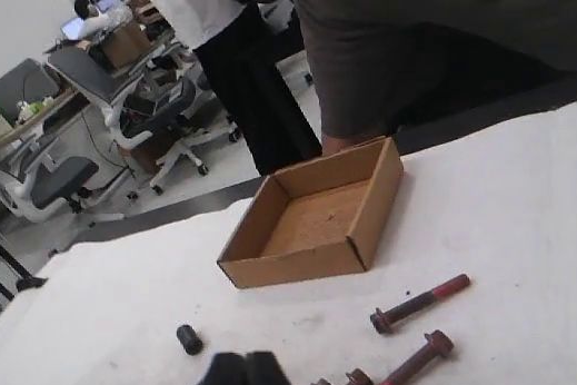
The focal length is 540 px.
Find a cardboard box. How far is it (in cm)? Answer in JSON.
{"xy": [312, 223], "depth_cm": 54.9}
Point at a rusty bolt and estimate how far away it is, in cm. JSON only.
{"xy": [360, 384], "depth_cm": 35.2}
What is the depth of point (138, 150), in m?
3.235
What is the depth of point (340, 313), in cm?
42.5
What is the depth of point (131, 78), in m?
2.863
